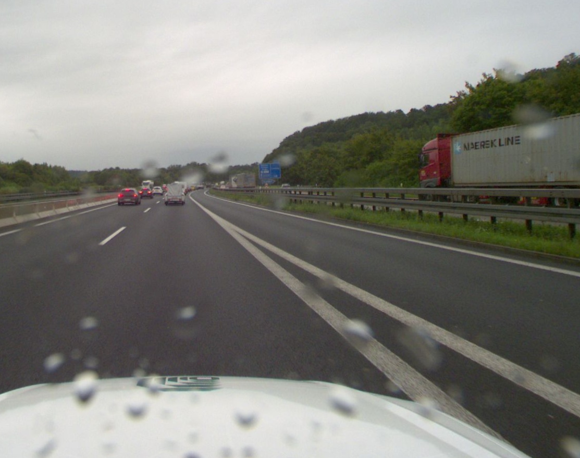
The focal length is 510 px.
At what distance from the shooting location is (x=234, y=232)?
16924mm

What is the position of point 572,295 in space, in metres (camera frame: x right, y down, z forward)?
(3.58, 0.83, 7.93)

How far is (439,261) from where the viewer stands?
1083cm

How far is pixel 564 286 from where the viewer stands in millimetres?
8616

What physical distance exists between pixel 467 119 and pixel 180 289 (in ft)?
133

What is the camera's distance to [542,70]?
145ft

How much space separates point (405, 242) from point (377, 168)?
53130 millimetres

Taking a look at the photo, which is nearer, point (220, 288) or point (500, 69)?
point (220, 288)

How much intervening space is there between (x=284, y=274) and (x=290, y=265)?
923 millimetres

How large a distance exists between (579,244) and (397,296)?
233 inches

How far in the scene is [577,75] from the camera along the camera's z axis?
36089 mm

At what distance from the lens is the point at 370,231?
1753 cm

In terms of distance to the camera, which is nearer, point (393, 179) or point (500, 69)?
point (500, 69)

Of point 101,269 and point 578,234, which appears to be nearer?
point 101,269

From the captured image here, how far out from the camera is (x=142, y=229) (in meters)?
17.8

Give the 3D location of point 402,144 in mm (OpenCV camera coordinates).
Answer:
(12861, -10411, 66328)

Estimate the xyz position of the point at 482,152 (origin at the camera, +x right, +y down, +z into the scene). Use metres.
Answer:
(8.52, -3.65, 26.14)

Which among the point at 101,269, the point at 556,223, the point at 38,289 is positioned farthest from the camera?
the point at 556,223

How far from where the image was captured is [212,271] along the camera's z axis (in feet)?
29.7

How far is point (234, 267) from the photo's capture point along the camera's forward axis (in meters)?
9.71

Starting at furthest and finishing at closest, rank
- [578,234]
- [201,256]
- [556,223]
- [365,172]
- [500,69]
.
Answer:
[365,172] → [500,69] → [556,223] → [578,234] → [201,256]

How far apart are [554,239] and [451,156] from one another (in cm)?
1712

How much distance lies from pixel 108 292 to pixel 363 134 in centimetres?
7551
